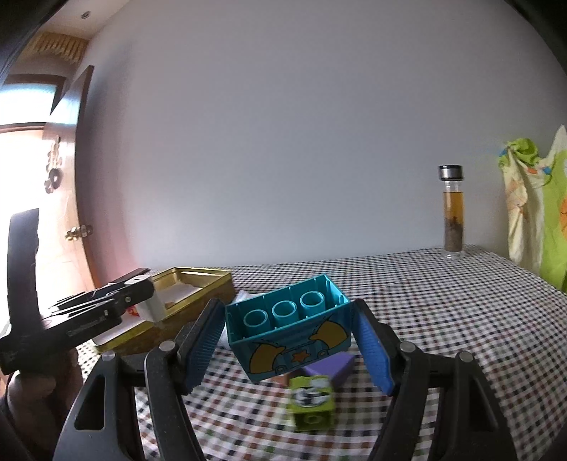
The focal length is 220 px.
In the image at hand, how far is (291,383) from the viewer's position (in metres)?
0.141

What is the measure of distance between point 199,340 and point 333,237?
496mm

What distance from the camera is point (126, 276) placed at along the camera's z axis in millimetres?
602

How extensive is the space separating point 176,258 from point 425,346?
72.2cm

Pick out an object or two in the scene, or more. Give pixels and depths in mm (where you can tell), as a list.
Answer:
- purple block [332, 366]: 166 mm
- green brick [312, 400]: 120 mm
- tin [198, 284]
- charger [152, 307]: 181 mm
- teal toy brick [289, 338]: 95 mm

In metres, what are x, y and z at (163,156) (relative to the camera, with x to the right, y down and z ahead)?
(-0.402, -0.254, 0.628)

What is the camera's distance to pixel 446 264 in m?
0.372

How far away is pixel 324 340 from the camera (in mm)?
102

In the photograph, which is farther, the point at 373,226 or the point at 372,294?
the point at 373,226

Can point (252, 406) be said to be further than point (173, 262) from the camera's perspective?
No

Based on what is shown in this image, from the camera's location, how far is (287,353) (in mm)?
98

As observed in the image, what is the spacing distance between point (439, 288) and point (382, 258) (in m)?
0.205

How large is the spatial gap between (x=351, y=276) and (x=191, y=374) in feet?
1.290

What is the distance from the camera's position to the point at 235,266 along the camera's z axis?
0.629 m

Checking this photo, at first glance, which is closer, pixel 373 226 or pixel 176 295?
pixel 176 295

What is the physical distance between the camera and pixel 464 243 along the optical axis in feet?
1.504

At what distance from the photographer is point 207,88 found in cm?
55.2

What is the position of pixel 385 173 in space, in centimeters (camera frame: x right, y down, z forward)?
(25.1, -14.3, 48.7)
